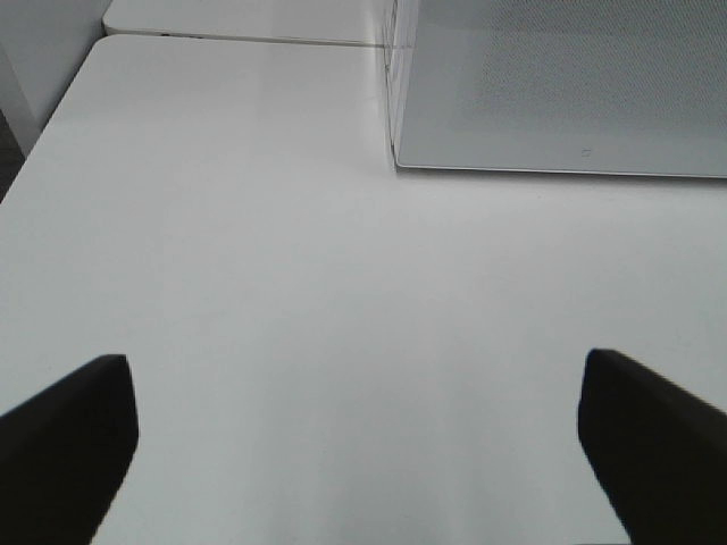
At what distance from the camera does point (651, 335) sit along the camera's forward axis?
0.42m

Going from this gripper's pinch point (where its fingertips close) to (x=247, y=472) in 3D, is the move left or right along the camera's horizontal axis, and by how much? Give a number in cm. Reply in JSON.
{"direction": "left", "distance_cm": 7.0}

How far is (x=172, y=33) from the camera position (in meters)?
0.69

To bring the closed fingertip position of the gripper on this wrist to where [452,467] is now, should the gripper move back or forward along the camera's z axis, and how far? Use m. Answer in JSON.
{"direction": "forward", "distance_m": 0.235}

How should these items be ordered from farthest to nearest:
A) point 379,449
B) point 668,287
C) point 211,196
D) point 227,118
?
point 227,118
point 211,196
point 668,287
point 379,449

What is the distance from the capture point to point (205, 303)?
1.401 ft

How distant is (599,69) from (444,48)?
0.12m

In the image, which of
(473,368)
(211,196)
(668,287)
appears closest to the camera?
(473,368)

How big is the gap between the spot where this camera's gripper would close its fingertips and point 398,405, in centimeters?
27.2

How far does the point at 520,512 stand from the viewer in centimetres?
34.0

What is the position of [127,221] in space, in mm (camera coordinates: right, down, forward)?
(-198, -22, 478)

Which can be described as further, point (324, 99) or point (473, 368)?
point (324, 99)

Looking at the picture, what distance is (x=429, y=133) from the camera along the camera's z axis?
479 mm

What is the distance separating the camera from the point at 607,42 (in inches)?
16.44

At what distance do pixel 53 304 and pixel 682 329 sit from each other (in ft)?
1.54

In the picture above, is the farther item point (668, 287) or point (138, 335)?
point (668, 287)

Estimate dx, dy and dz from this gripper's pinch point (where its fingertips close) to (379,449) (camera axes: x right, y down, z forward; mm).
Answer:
(12, 97, 239)

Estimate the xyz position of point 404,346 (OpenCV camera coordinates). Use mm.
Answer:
(32, 73, 412)

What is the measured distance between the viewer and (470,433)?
0.37 metres

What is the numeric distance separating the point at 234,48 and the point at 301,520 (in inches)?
21.22

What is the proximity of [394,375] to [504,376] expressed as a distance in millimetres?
79

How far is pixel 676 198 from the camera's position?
0.52 meters

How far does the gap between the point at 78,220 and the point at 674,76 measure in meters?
0.49

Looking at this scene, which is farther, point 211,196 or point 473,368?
point 211,196

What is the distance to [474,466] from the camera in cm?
35.7

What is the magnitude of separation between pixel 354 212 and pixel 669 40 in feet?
0.91

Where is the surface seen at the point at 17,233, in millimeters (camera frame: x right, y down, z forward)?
(-280, -12, 462)
